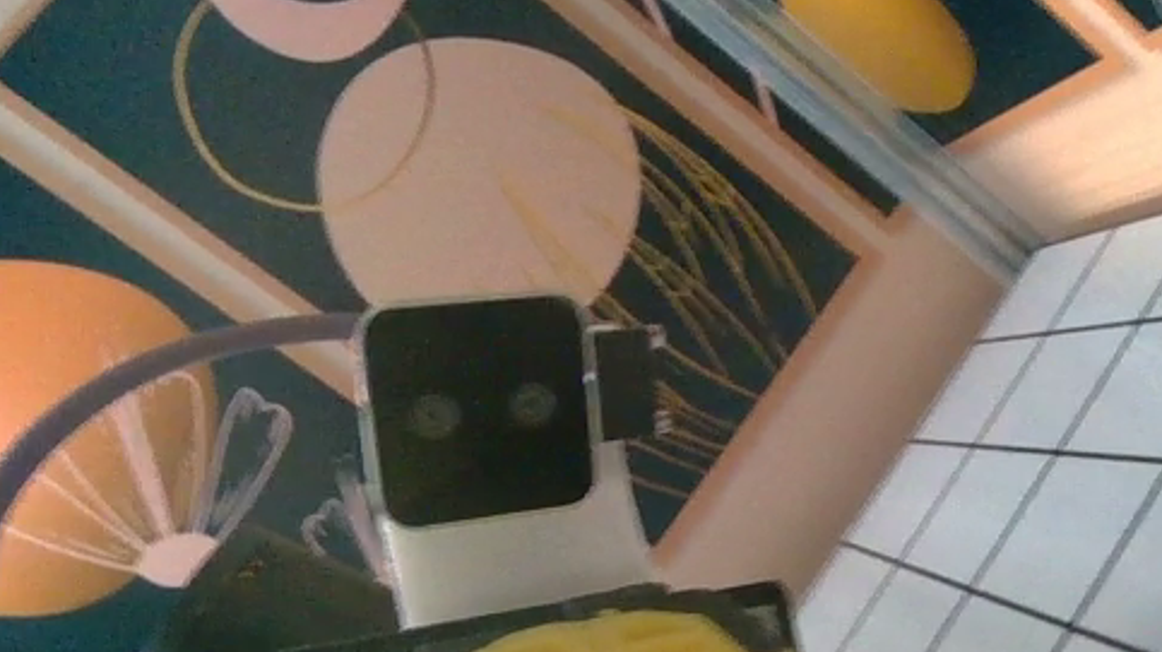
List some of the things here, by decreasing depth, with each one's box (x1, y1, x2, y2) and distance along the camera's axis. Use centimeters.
1. black plastic part: [594, 327, 659, 440]; 19.3 cm
2. black and white camera: [356, 296, 659, 628]; 17.9 cm
3. black plastic part: [358, 296, 594, 529]; 17.7 cm

